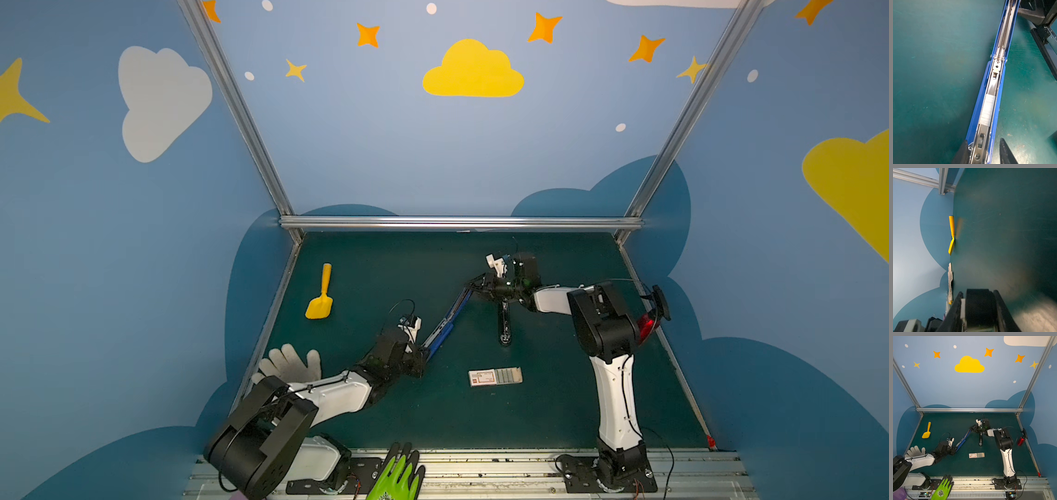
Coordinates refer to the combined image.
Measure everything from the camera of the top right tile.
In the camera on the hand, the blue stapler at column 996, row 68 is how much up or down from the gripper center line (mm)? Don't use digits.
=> fifty-six millimetres up
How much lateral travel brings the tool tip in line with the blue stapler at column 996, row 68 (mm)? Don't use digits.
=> seventeen millimetres right
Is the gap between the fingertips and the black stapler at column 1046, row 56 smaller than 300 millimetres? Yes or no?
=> yes
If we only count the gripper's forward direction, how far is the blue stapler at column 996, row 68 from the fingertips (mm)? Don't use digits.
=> fifty-five millimetres
